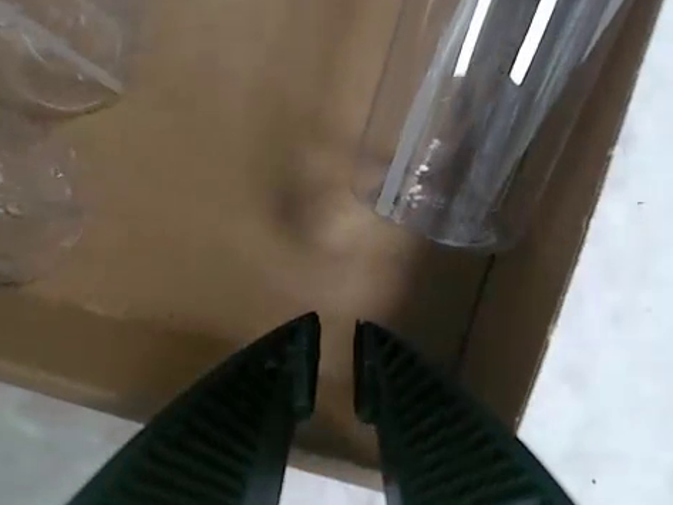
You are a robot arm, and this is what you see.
<question>What's the z-distance of the cardboard box at 228,172 from the camera? Roughly is fine.</question>
<answer>18cm.</answer>
<question>Give me the direct distance from the cardboard box at 228,172 to the spot at 167,282. Roughly is fine.</question>
<answer>3cm.</answer>
<question>Please tell me whether the spot at 522,454 or the spot at 306,44 is farther from the camera.</question>
<answer>The spot at 306,44.</answer>
<question>Tell me how far into the scene the spot at 185,199 sits, measured from the camera. Roughly is fine.</question>
<answer>18cm.</answer>
<question>I want to know how far the spot at 561,393 is from the camera. Roughly is fine.</question>
<answer>18cm.</answer>
<question>How far is the spot at 81,234 from where the picture was taken? Roughly is fine.</question>
<answer>18cm.</answer>
